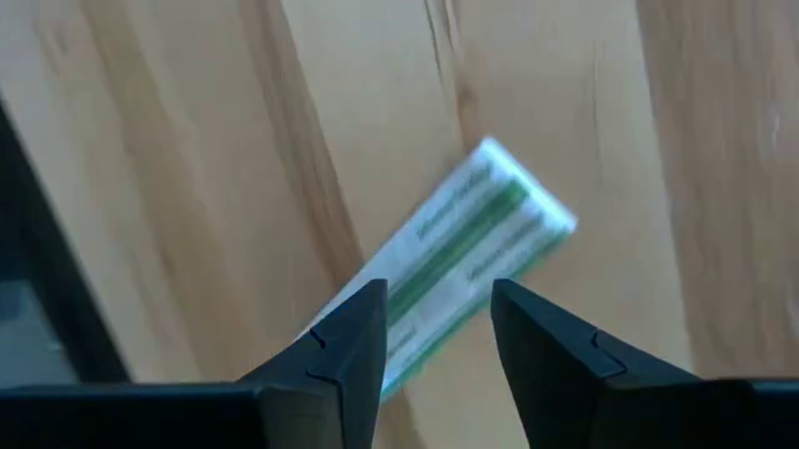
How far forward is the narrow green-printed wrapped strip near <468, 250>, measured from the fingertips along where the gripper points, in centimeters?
approximately 1.6 cm
